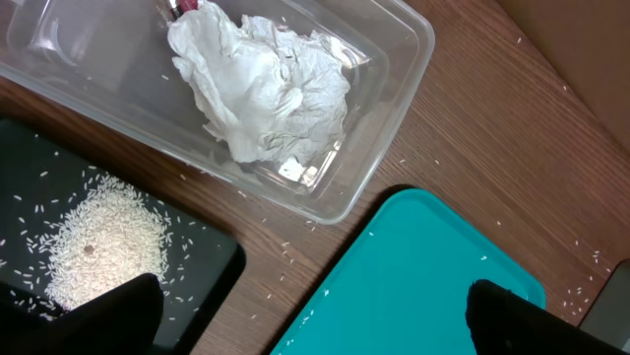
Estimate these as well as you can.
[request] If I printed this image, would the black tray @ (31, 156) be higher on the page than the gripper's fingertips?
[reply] Yes.
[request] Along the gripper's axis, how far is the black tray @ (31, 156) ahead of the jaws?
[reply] 0.203 m.
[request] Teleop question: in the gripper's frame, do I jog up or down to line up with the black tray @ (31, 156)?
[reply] Down.
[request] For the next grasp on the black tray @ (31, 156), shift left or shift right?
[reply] Left.
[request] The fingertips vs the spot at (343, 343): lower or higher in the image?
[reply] Higher.
